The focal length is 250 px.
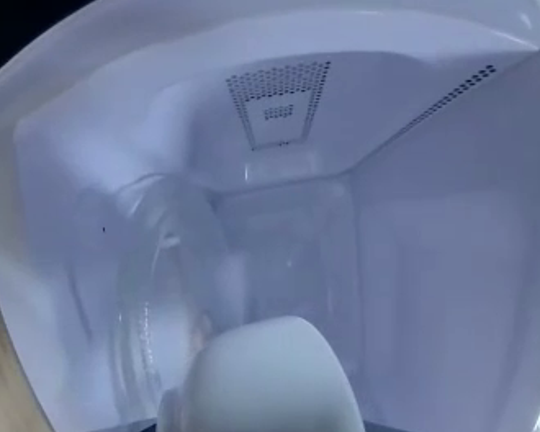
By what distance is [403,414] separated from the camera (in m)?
0.20

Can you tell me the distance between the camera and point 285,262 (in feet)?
1.02

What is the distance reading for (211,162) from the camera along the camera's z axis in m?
0.21

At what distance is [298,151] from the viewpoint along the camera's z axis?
0.25m

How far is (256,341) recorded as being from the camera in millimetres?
78

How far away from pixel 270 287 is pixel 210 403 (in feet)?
0.83

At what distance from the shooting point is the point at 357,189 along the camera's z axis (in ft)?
0.95

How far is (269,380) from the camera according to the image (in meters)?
0.07

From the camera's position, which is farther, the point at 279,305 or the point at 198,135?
the point at 279,305

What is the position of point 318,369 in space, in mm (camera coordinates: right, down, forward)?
(17, 49, 70)

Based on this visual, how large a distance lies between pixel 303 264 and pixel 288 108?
0.642 ft

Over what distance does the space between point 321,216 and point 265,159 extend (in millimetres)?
102

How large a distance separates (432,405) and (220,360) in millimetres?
223

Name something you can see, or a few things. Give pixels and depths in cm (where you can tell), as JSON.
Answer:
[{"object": "glass turntable", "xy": [164, 295]}, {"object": "white bowl", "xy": [261, 429], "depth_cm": 5.5}]

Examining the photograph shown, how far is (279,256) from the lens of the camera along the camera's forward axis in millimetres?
312

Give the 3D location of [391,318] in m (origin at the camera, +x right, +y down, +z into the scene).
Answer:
(0.135, 0.103, 0.241)

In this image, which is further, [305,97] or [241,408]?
[305,97]

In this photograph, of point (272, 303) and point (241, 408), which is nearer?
point (241, 408)
